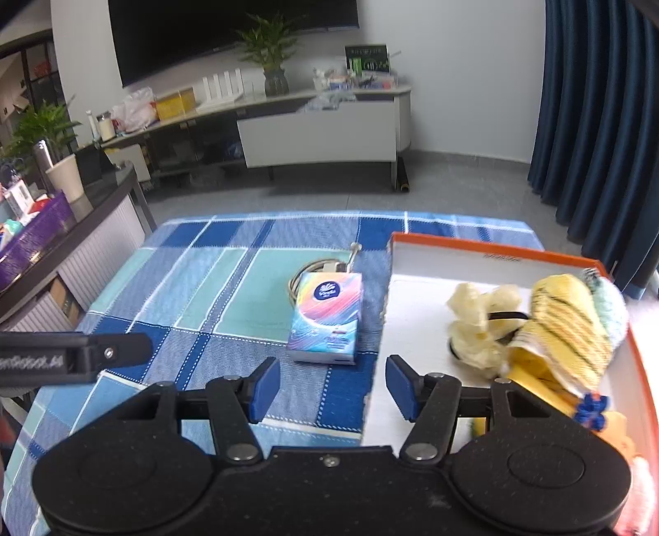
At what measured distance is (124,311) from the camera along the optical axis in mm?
309

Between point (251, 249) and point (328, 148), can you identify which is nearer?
point (251, 249)

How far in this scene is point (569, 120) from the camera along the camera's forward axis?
0.831 metres

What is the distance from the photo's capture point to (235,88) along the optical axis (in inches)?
49.75

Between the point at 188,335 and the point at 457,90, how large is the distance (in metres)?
1.555

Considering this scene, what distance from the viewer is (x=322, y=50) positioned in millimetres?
1114

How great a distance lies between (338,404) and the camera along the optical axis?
8.44 inches

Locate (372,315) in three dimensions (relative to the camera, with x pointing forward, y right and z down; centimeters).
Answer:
(27.4, 3.6, 2.4)

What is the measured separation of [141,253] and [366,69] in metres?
1.267

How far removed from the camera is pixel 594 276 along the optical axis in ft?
0.589

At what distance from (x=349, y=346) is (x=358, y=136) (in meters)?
1.006

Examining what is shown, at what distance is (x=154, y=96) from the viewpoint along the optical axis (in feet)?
4.007

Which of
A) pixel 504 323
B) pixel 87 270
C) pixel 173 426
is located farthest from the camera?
pixel 87 270

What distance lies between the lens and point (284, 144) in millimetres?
1082

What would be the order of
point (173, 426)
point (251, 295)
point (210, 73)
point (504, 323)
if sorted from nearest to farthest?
point (173, 426) → point (504, 323) → point (251, 295) → point (210, 73)

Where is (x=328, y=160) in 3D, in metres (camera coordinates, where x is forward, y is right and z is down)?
(1.118, -0.015, -0.494)

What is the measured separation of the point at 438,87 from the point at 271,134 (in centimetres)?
85.5

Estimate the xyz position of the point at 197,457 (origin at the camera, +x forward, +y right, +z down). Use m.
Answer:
(0.051, -0.027, 0.034)

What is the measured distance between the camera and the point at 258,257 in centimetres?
35.7

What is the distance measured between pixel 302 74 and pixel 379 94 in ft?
1.570

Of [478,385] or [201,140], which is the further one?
[201,140]

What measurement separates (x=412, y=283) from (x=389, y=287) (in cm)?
2.4

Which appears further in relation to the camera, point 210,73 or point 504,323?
point 210,73
